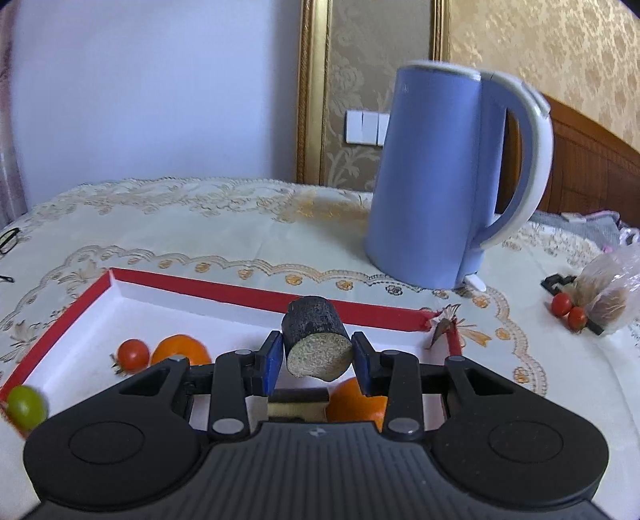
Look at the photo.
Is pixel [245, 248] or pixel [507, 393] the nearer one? pixel [507, 393]
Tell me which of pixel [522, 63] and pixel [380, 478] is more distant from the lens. pixel [522, 63]
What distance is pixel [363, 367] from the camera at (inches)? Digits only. 4.1
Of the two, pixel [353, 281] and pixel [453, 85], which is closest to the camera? pixel [453, 85]
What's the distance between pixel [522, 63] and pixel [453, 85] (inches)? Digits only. 34.6
